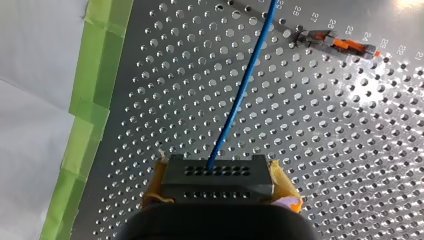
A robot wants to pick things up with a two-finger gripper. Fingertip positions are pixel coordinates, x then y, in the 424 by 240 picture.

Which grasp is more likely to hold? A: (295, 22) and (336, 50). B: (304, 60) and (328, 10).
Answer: B

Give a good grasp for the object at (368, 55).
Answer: [[325, 65], [344, 18]]

